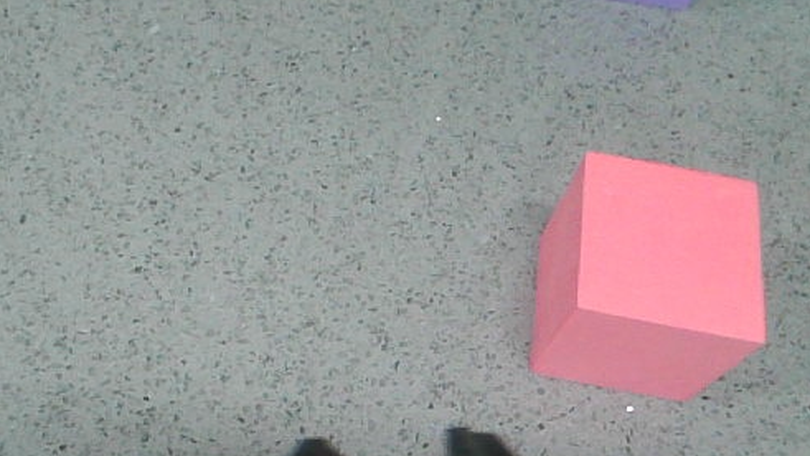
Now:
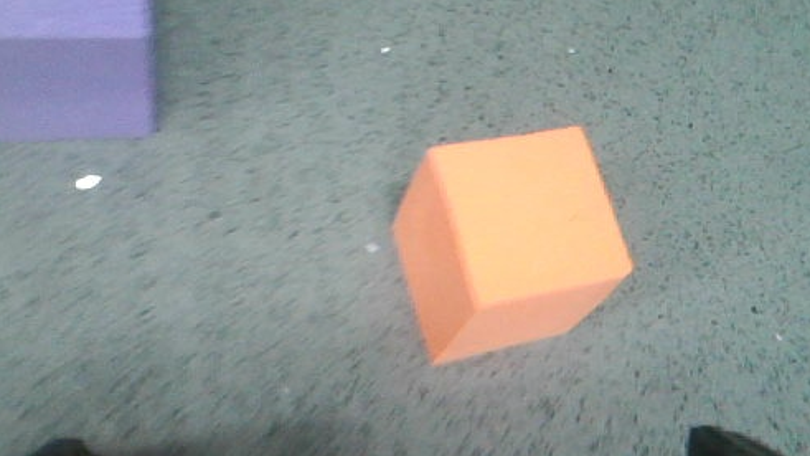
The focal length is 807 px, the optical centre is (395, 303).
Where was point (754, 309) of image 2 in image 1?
out of view
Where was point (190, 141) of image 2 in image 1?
[713, 20]
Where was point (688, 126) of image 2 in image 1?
out of view
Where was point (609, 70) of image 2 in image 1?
out of view
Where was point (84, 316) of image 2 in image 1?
[629, 123]
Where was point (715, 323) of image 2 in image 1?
out of view
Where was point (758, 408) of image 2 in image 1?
out of view
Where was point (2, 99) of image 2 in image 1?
out of view
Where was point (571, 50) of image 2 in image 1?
out of view
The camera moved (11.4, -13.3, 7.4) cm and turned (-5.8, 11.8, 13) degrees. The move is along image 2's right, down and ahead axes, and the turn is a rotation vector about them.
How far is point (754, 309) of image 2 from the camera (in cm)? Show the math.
Same point in image 1: out of view, so can't triangulate
Depth by eye ≈ 34.7 cm
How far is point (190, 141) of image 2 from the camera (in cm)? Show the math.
Same point in image 1: (713, 20)
Lens distortion: small
With the camera's turn undone = (713, 20) rotated by (5.8, -11.8, -13) degrees = (465, -105)
Disparity in x = 465 - 190 = 275 px
Pixels from centre = 465 - 395 = 70 px
Depth = (focal length * move right - pixels from centre * move ahead) / disparity = (807 * 11.4 - 70 * 7.4) / 275 = (9199.8 - 518) / 275 = 8681.8 / 275 = 31.6 cm
